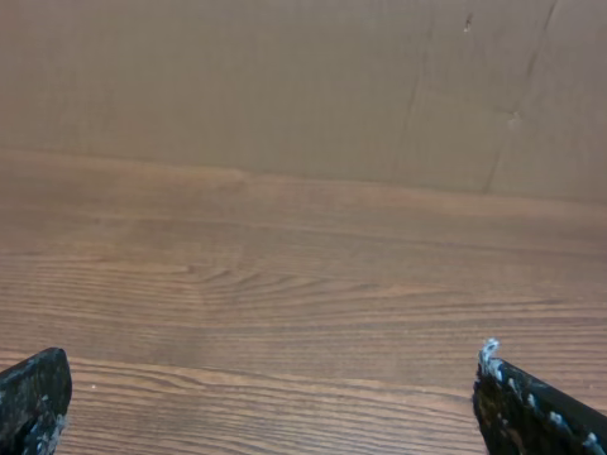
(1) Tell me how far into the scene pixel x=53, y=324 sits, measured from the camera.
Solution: Approximately 0.310 metres.
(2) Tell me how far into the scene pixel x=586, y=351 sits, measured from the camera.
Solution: Approximately 0.359 metres.
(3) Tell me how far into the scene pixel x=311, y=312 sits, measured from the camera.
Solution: Approximately 0.359 metres.
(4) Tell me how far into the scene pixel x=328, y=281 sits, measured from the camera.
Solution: Approximately 0.402 metres.
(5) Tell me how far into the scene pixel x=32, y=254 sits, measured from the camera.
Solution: Approximately 0.380 metres.
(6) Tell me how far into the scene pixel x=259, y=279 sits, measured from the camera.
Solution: Approximately 0.389 metres.
